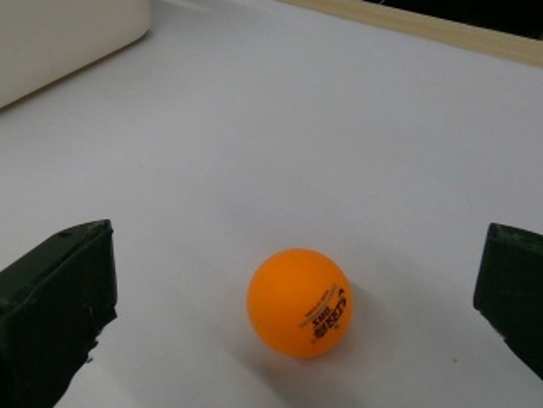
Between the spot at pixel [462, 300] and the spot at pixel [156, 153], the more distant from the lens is the spot at pixel [156, 153].
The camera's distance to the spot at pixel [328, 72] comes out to 0.28 m.
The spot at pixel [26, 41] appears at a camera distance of 0.25 m.
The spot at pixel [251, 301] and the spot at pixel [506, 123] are 0.19 m apart.
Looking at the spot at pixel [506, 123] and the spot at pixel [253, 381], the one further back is the spot at pixel [506, 123].
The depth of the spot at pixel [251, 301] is 0.14 m.
